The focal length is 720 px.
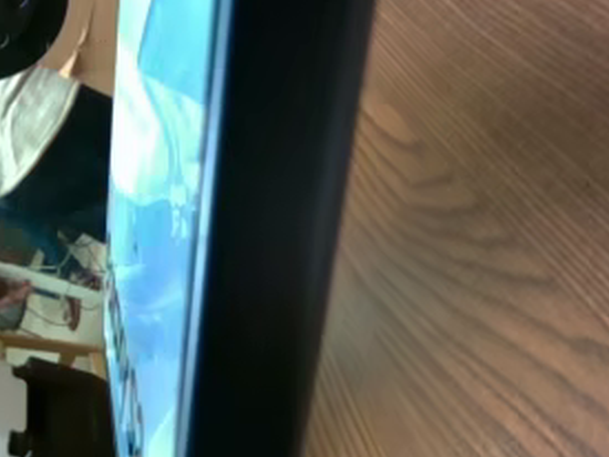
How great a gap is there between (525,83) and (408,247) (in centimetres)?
10.0

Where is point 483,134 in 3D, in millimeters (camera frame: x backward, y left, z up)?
(-406, -90, 48)

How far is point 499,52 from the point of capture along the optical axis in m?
0.418

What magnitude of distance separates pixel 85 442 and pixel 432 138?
0.841 ft

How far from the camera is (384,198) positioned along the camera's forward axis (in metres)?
0.451

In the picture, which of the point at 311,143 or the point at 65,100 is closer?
the point at 311,143

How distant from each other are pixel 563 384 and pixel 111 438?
0.213 m

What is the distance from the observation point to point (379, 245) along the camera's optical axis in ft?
1.439

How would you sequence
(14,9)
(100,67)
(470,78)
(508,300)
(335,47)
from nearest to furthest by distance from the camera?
(335,47) → (14,9) → (508,300) → (470,78) → (100,67)

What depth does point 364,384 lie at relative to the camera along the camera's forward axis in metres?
0.405

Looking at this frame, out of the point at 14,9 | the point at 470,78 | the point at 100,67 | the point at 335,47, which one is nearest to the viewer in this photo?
the point at 335,47

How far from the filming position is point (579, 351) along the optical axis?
0.315 m

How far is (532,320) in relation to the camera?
339mm

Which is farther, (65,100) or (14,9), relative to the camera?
(65,100)

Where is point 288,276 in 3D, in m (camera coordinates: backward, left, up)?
(-0.046, 0.001, -0.003)

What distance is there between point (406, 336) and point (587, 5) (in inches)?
7.08

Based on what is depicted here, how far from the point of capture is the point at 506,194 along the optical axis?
378 millimetres

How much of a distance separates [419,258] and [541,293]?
81mm

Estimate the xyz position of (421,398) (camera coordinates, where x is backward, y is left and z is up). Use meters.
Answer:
(-0.369, -0.056, -0.084)

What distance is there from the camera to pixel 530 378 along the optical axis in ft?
1.073

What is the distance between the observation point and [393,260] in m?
0.425

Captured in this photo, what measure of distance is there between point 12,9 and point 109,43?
2.115 ft
